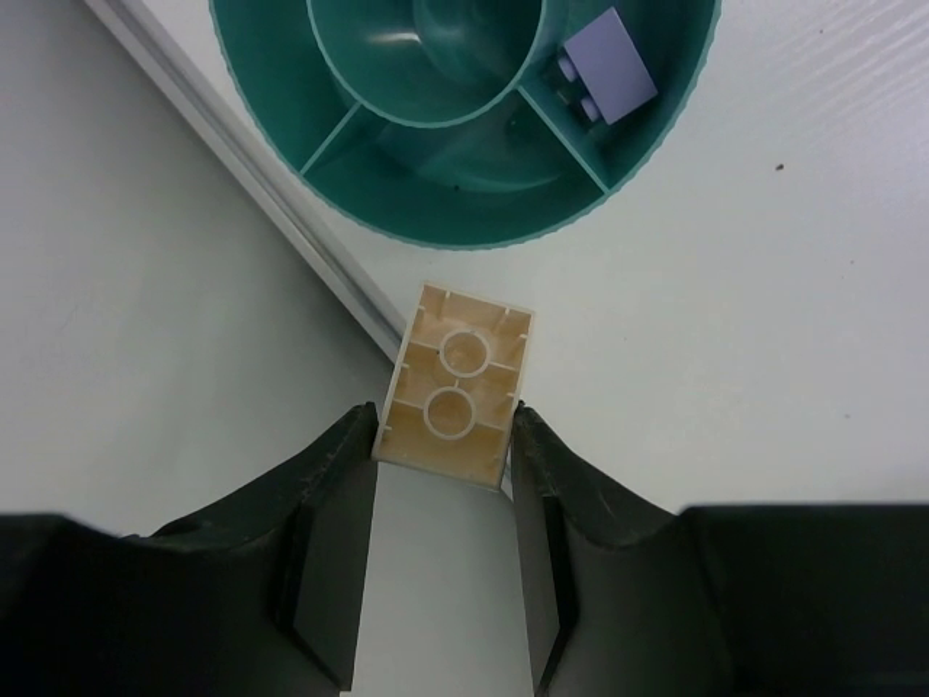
### What's the actual width across the small tan plastic brick seen at (453, 381) (centimetres)? Reply in plain English.
About 3.1 centimetres.

### What length does the small tan plastic brick seen at (453, 381) have (centimetres)? Reply in plain English.
I'd say 4.5 centimetres.

### Of the two, the pale blue plastic brick seen at (610, 66) and the small tan plastic brick seen at (453, 381), which is closest to the camera? Reply in plain English.
Closer: the small tan plastic brick

